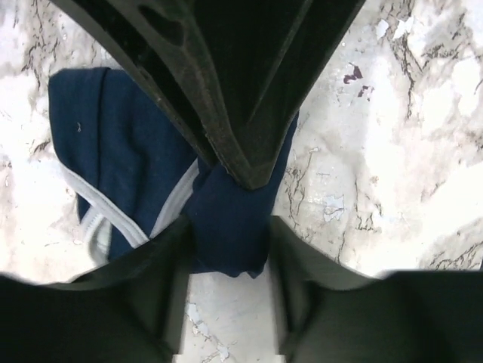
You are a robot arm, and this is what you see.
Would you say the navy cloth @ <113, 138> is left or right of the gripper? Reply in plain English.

The navy cloth @ <113, 138> lies to the gripper's left.

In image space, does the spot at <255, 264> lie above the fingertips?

No.

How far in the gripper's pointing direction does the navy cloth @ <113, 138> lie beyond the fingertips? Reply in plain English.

In the gripper's forward direction, the gap from the tips to the navy cloth @ <113, 138> measures 2.4 cm.

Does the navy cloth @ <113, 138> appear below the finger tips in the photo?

No.

